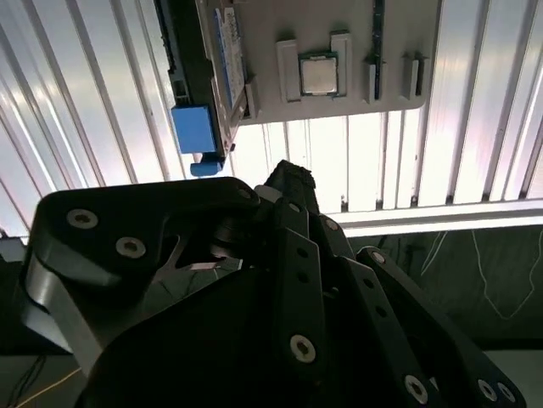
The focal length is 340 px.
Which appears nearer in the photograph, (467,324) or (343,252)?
(343,252)

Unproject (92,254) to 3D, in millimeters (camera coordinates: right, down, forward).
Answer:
(-37, 11, 69)

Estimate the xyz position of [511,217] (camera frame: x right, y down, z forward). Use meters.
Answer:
(0.282, 0.018, 0.389)

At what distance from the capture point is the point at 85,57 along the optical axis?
1.050 feet

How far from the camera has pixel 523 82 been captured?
31.6 centimetres

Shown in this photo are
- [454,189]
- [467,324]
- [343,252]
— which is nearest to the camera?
[343,252]

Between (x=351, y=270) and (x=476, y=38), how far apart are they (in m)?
0.304

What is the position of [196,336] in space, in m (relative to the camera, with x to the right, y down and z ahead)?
(-0.015, 0.027, 0.068)

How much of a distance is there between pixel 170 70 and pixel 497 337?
85.51 inches

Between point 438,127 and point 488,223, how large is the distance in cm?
14.3

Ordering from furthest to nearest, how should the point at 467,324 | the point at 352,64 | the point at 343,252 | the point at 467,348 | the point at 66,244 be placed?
the point at 467,324 > the point at 352,64 > the point at 343,252 > the point at 467,348 > the point at 66,244

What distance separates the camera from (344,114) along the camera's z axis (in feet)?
1.083

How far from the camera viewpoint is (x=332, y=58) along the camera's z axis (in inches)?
11.60

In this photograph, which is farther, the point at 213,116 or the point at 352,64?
the point at 352,64

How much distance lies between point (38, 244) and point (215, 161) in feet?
0.421

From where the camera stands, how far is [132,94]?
13.27 inches

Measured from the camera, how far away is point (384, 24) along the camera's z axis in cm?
28.8

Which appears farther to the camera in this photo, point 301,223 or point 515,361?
point 515,361

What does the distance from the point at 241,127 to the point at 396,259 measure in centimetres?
131.7

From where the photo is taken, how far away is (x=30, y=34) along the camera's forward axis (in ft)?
1.022

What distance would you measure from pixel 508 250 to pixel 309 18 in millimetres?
1564

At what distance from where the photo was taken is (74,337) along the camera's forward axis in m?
0.070

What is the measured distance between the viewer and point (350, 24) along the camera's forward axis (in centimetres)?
28.9
